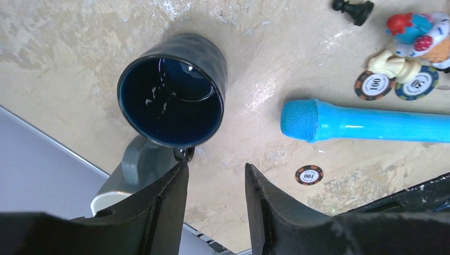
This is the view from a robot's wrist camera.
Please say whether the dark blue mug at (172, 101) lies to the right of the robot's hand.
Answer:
no
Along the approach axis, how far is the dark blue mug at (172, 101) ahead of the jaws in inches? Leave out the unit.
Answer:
4.6
